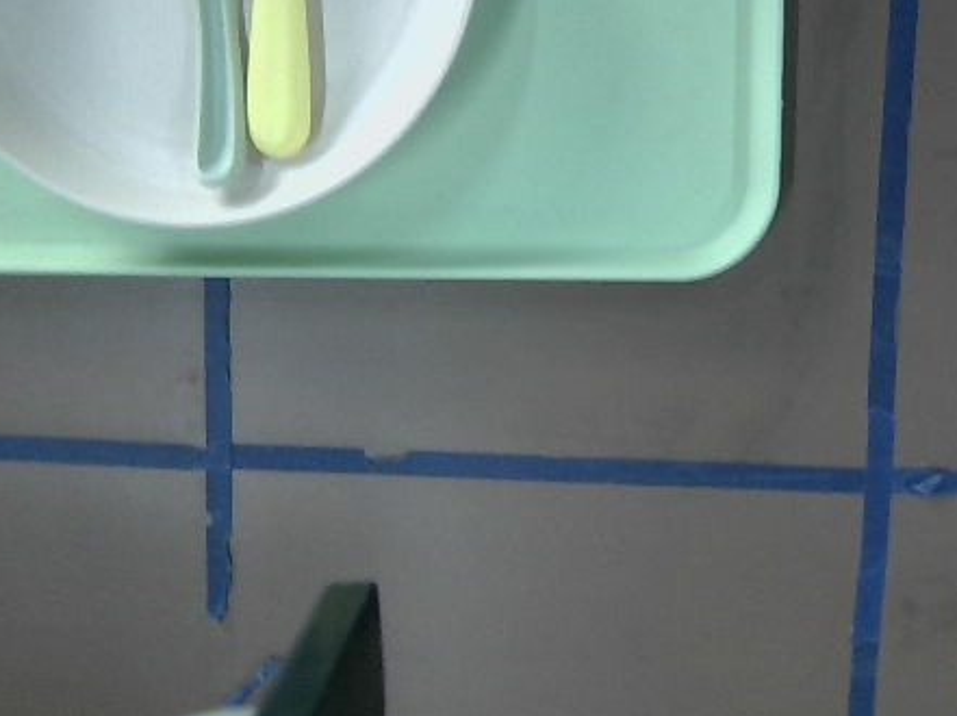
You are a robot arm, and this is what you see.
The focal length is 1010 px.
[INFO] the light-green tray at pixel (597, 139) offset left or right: left 1.3 centimetres
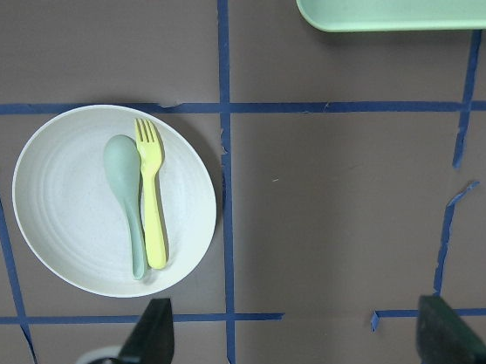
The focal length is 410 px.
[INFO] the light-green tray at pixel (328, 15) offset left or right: right 4.2 centimetres
